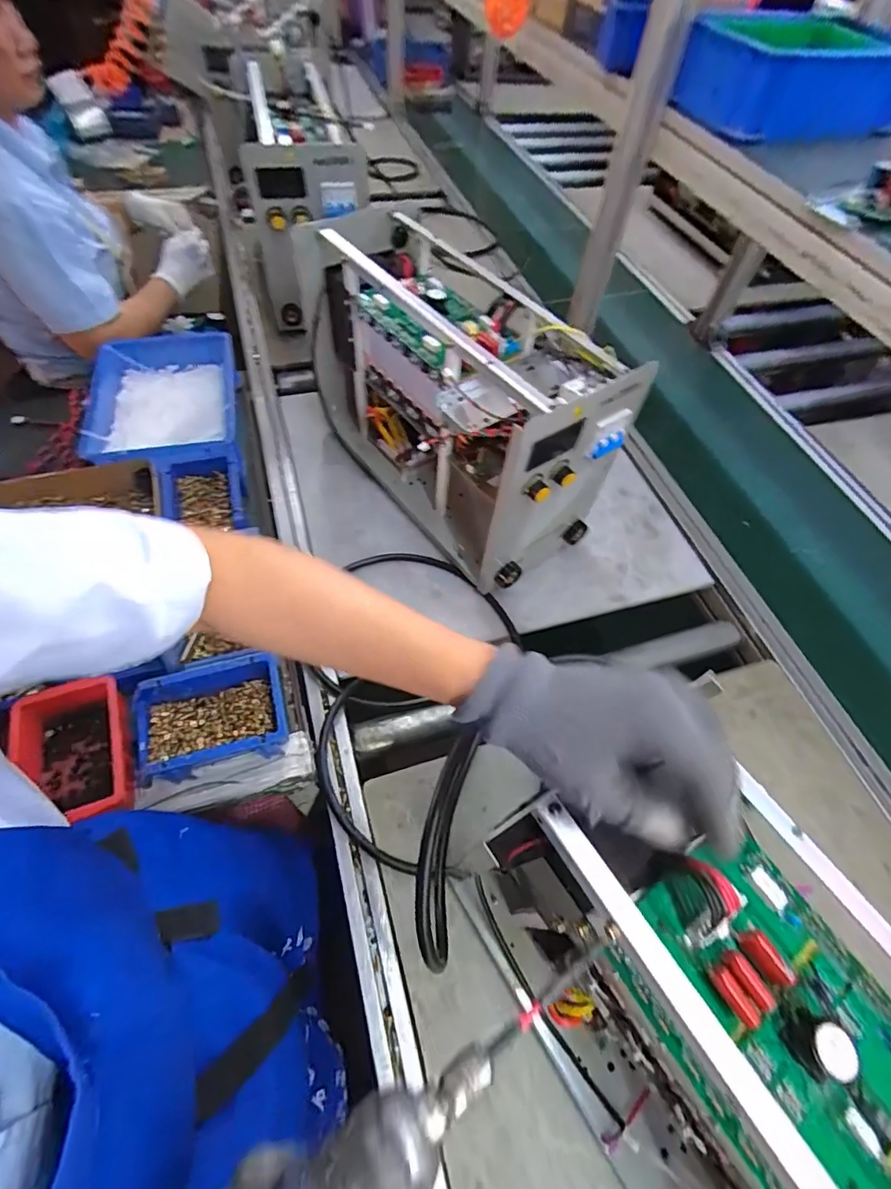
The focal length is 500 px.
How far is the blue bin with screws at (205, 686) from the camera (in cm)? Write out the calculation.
Edge pixels: (135, 739), (283, 690)
True size ≈ 17.2 cm
Size in pixels = √((283 − 135)² + (739 − 690)²) = 156 px
Distance from the camera = focal length × true size / size in pixels = 500 × 17.2 / 156 = 55.1 cm
